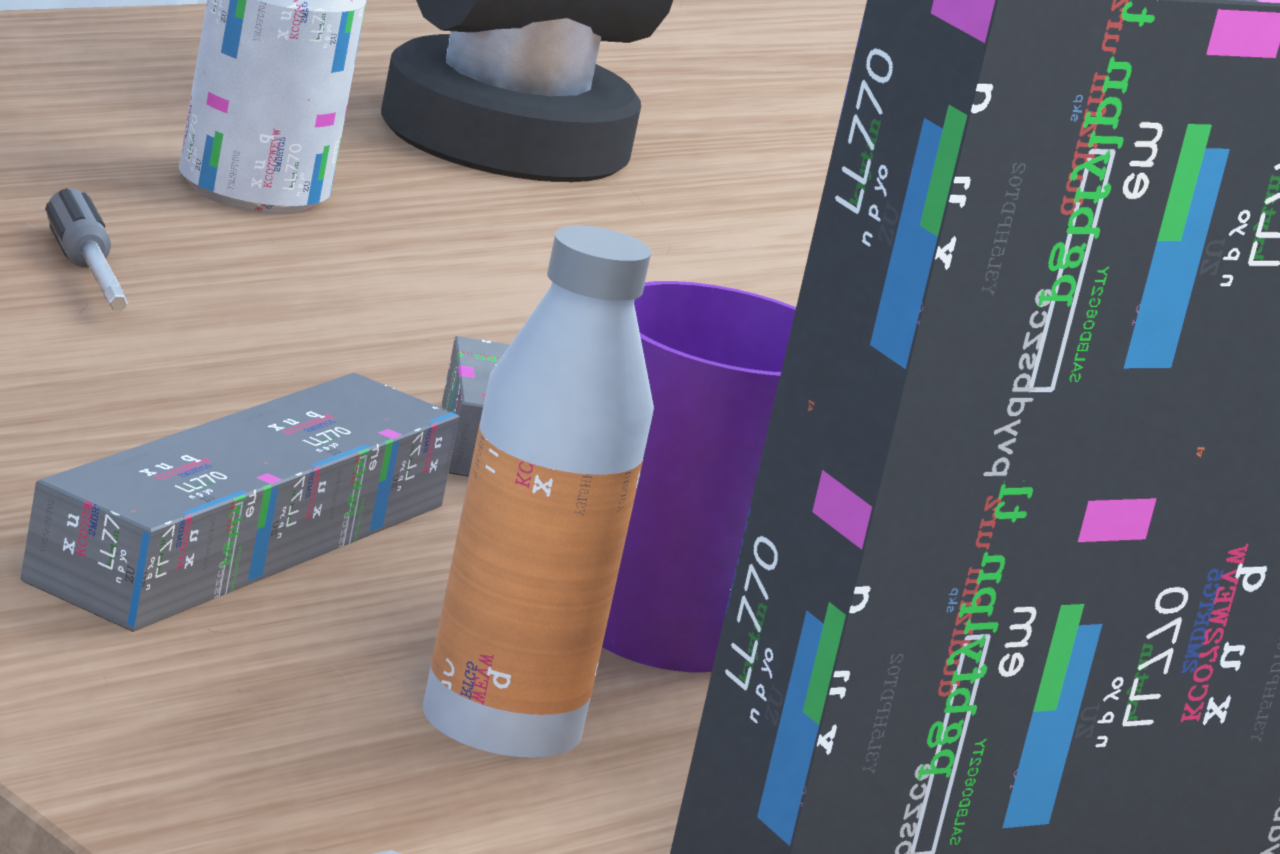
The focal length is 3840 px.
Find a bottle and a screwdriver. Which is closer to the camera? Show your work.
Bottle: at (547, 508), depth ~ 117.4 cm
Screwdriver: at (84, 239), depth ~ 153.7 cm
Depths: 117.4 < 153.7
Closer to the camera: bottle
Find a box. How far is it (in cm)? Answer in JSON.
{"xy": [236, 499], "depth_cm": 125.8}
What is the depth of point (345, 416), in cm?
134.7
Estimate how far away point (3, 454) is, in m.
1.347
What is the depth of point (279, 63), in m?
1.629
